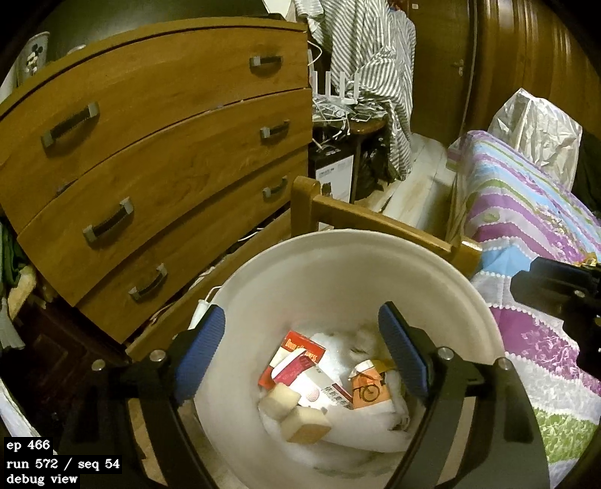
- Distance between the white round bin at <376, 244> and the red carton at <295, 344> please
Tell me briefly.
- Around 16.4 cm, point to point.
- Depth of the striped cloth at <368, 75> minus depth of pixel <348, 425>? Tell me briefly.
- Something like 67.9 cm.
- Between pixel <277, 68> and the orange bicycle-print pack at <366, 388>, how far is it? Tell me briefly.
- My estimate is 67.0 cm.
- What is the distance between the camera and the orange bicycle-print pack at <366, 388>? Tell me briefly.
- About 24.7 cm.
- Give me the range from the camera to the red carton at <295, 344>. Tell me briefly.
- Approximately 28.2 cm.
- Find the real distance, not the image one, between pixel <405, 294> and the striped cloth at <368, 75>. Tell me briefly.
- About 116.0 cm, straight-line.
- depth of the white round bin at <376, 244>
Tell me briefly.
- Its depth is about 22.1 cm.
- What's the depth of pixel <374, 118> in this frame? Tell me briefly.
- The depth is 93.9 cm.
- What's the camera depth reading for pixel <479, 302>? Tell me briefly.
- Pixel <479, 302> sits about 15.8 cm away.
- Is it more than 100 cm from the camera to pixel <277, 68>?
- no
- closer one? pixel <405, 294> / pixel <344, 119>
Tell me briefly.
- Pixel <405, 294>, it seems.
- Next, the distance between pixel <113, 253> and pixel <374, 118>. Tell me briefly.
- I'd say 112.2 cm.
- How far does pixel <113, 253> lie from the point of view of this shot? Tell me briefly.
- 31.8 cm from the camera.
